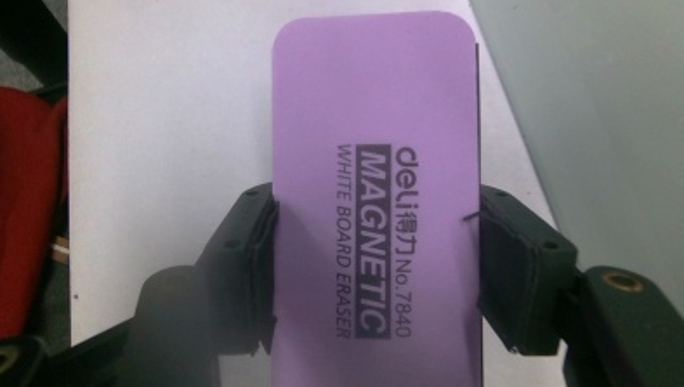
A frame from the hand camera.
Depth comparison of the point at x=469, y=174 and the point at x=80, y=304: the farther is the point at x=80, y=304.
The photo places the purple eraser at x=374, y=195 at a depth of 8.9cm.
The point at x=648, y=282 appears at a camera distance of 6.5cm.
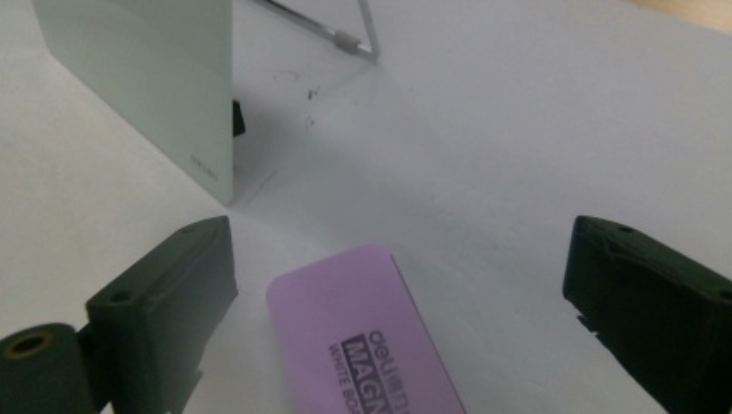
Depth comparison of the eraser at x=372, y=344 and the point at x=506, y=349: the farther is the point at x=506, y=349.
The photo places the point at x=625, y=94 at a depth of 23.1cm.
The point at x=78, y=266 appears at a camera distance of 17.7cm.
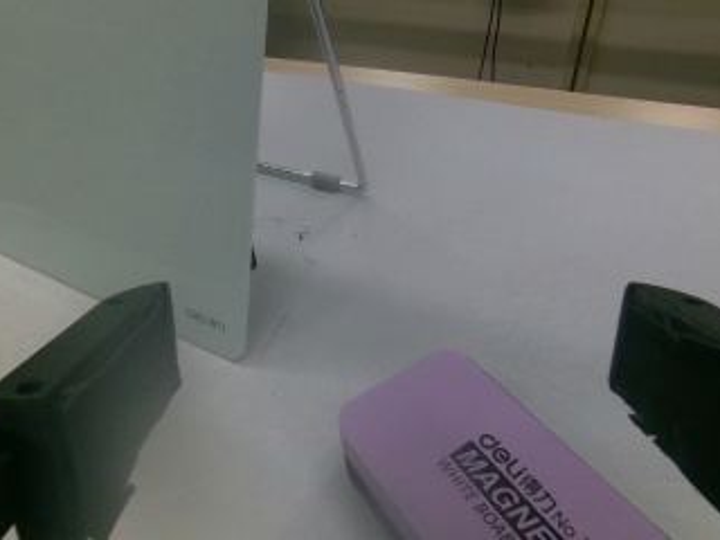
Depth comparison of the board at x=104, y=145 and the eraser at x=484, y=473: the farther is the board.
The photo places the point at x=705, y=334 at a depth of 7.4cm.
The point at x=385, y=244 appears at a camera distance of 26.2cm.
